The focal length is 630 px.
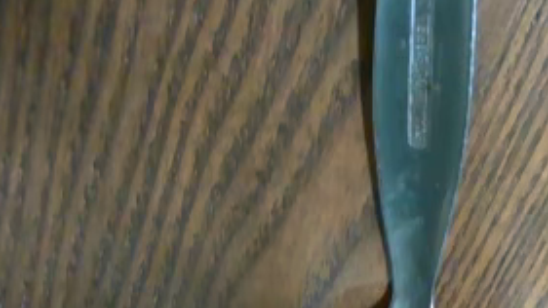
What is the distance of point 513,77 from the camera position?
0.239ft

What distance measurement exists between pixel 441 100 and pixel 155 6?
0.035 m

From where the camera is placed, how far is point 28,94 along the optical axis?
0.085 meters

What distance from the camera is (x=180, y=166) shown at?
85mm

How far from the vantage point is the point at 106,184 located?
0.088 metres

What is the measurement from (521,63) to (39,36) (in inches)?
2.26

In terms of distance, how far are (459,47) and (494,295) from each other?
0.036 meters

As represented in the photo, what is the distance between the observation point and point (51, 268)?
0.309ft

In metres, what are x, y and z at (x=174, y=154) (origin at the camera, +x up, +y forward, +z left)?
(0.000, 0.084, 0.012)

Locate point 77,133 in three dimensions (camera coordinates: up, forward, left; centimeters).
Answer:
(0.2, 8.6, 2.4)

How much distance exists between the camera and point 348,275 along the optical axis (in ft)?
0.284

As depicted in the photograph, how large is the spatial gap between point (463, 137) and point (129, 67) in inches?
1.63

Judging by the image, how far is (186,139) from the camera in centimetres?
8.4

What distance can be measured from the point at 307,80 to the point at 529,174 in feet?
0.100

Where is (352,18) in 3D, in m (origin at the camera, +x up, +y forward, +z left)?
(0.016, 0.074, -0.009)

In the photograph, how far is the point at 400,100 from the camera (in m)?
0.075

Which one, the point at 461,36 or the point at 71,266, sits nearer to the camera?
the point at 461,36

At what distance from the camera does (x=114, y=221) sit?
0.295 feet

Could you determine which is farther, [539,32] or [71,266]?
[71,266]

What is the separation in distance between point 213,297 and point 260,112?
2.9 cm
